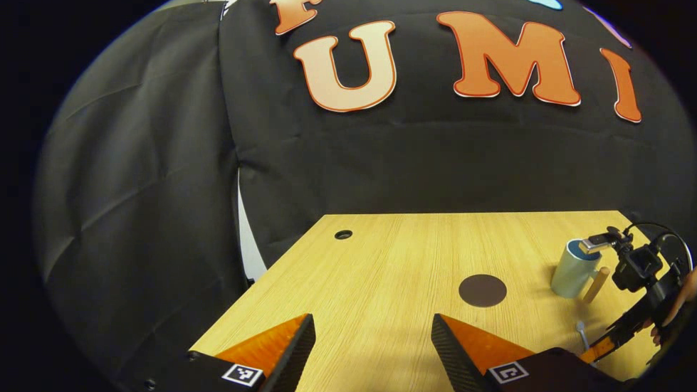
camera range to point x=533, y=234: 41.8 cm
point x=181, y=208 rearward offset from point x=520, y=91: 18.1 cm
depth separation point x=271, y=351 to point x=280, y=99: 58.8 cm
